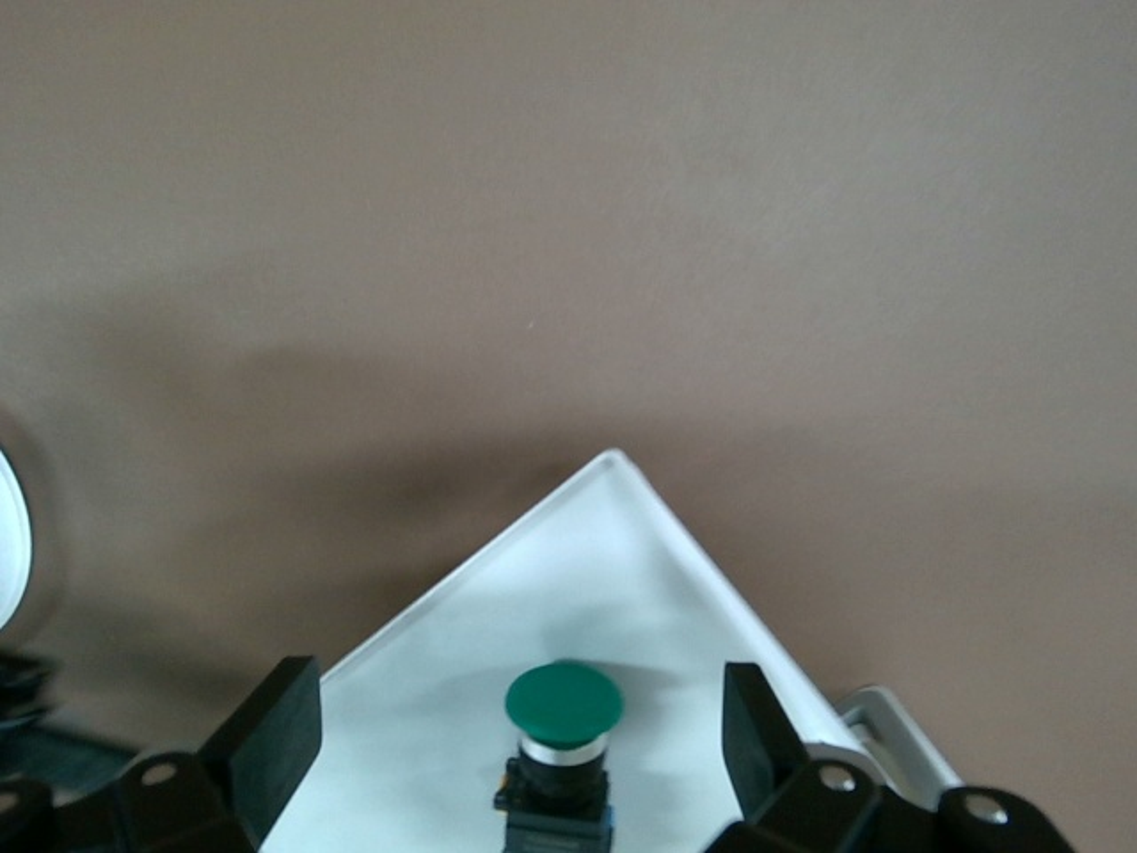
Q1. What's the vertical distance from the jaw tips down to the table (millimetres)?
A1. 155 mm

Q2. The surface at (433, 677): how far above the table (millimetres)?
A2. 83 mm

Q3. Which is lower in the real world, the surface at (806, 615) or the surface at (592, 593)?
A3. The surface at (806, 615)

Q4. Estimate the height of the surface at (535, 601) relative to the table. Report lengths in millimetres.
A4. 85 mm

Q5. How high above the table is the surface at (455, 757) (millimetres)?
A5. 80 mm

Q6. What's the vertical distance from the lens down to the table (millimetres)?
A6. 306 mm

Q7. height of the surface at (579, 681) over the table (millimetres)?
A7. 92 mm

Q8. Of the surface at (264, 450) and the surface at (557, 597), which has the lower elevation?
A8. The surface at (264, 450)

